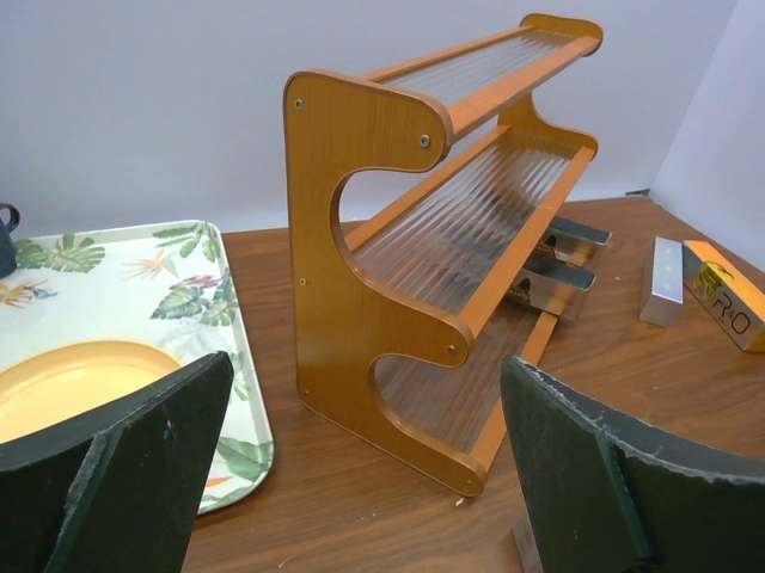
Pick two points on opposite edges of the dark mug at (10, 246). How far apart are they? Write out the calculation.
True size ≈ 8.5 cm
Endpoints: (10, 204), (10, 273)
Size in the image = 273 − 204 = 69 px
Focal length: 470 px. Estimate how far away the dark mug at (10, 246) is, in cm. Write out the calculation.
Depth = focal length × true size ÷ size in the image = 470 × 8.5 ÷ 69 = 57.9 cm
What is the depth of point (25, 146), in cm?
57.4
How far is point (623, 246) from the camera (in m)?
0.758
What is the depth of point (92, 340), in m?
0.448
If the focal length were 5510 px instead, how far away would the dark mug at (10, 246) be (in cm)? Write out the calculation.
Depth = focal length × true size ÷ size in the image = 5510 × 8.5 ÷ 69 = 678.8 cm
